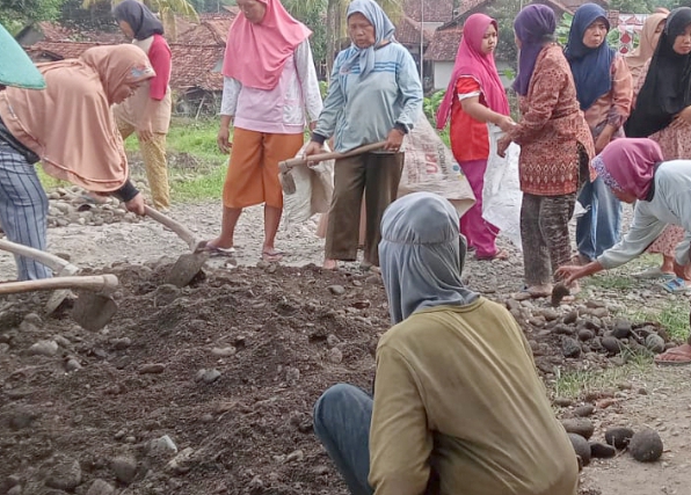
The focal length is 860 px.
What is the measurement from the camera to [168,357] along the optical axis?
4.00 meters

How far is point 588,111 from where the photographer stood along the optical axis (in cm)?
567

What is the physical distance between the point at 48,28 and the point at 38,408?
33.0 metres

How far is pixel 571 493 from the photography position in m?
2.04

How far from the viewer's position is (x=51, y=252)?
246 inches

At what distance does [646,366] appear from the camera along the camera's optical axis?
12.8ft

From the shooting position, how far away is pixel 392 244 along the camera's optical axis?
208 cm

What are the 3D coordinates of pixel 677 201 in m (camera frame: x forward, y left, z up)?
(3.78, -1.44, 0.20)

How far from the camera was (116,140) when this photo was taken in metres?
4.82

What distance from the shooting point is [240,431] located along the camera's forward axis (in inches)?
120

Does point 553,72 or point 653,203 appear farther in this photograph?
point 553,72

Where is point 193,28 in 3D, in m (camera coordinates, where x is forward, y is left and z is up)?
(37.75, 6.73, 9.68)

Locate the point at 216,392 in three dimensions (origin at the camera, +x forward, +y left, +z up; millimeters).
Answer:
(3592, 540, -605)

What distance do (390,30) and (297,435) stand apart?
3.12 m

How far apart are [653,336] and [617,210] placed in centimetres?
190

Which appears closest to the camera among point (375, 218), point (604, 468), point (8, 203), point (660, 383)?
point (604, 468)

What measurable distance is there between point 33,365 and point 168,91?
3.78 m

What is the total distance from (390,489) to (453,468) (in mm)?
172

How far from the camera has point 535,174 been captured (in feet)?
16.5

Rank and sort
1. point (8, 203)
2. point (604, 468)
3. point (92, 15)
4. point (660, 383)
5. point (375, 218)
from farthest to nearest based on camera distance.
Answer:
point (92, 15), point (375, 218), point (8, 203), point (660, 383), point (604, 468)

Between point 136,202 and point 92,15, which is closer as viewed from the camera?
point 136,202

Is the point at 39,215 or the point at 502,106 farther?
the point at 502,106

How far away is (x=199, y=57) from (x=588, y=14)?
93.4 feet
